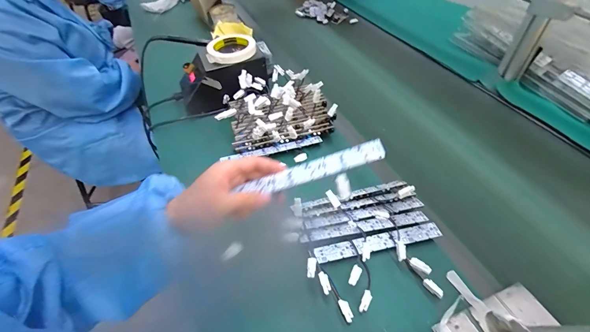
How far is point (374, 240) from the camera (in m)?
0.421
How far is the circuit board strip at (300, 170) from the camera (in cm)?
35.0
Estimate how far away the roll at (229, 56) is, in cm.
63.5
